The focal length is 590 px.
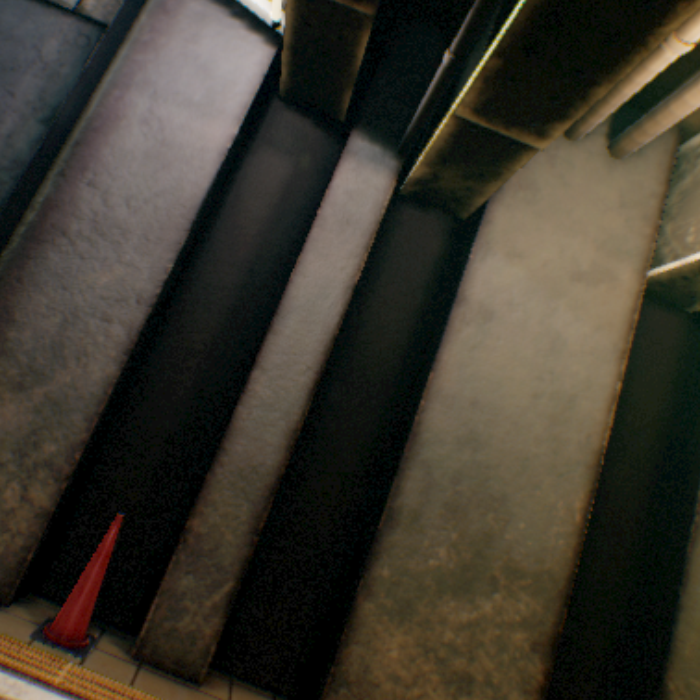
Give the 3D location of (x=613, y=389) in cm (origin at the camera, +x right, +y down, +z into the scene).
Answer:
(218, 28, 518)

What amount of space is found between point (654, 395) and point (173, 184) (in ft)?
15.2

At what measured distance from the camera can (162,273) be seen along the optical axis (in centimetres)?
466

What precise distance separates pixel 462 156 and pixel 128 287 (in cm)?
281

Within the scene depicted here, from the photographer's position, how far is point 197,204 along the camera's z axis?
4759 mm

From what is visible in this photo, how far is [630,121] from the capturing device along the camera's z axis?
5487mm

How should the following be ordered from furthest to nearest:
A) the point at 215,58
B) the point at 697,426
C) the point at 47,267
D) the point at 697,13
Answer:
the point at 697,426 → the point at 215,58 → the point at 47,267 → the point at 697,13

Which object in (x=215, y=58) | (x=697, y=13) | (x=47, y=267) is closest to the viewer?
(x=697, y=13)

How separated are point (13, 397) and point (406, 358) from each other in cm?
315

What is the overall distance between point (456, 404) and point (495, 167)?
1902mm

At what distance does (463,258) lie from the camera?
17.2ft

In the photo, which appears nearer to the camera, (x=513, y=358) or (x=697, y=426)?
(x=513, y=358)

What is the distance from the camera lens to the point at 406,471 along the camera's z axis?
15.9ft

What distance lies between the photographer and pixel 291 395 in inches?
186

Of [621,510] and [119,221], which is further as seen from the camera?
[621,510]

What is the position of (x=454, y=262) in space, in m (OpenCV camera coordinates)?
(0.95, -0.85, 5.45)

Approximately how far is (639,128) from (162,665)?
5552mm

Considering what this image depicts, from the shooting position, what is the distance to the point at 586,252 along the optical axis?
17.3 ft

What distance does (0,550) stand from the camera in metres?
4.32

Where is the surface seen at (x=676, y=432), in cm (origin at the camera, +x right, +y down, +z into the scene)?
(289, 67, 561)

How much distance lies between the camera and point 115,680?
13.0ft

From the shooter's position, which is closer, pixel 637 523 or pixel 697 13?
pixel 697 13

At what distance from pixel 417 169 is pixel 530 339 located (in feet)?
5.63
